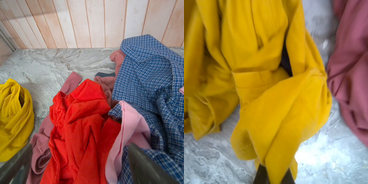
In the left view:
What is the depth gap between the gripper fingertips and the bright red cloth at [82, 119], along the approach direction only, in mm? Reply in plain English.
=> Projected onto the approach axis, the distance from the fingertips to the bright red cloth at [82, 119] comes to 81 mm.
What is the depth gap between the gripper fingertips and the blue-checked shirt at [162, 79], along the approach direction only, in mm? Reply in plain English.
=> Projected onto the approach axis, the distance from the fingertips to the blue-checked shirt at [162, 79] comes to 142 mm.
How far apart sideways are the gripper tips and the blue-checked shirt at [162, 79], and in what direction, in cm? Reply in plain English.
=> I need to move sideways to line up with the blue-checked shirt at [162, 79], and the move is 18.0 cm to the right.
